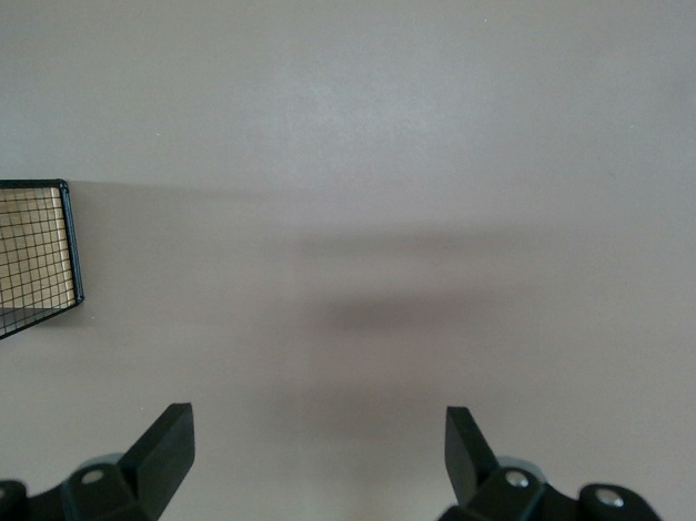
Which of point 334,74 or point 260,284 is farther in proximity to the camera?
point 260,284

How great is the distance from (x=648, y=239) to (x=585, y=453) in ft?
0.931

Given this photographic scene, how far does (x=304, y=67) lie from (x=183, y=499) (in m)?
0.594

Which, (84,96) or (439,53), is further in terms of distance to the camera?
(84,96)

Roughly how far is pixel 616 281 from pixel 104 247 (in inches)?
24.49

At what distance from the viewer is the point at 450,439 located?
0.141 m

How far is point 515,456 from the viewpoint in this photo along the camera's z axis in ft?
1.817

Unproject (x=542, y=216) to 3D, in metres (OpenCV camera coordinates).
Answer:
(0.224, -0.051, 0.492)

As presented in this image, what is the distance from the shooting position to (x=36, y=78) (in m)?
0.498

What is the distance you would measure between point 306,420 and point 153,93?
443 millimetres

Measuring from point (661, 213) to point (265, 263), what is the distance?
0.463 m

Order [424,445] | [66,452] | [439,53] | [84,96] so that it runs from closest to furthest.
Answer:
[439,53] < [84,96] < [424,445] < [66,452]

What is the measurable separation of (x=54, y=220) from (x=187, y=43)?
26.1cm

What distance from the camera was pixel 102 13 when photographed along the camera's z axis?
1.570ft

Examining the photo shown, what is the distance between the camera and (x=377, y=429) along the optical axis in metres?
0.559

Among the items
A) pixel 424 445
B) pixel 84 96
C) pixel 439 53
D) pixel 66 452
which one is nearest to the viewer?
pixel 439 53

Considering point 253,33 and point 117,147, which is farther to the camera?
point 117,147

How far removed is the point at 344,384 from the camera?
0.549 m

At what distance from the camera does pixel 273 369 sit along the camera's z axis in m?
0.552

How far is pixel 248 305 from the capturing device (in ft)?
1.760

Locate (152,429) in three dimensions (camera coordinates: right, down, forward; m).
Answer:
(-0.059, 0.052, 0.130)

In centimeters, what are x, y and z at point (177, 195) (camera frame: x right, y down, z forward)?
(-20.5, -7.8, 51.5)

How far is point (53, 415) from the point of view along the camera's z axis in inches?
23.08
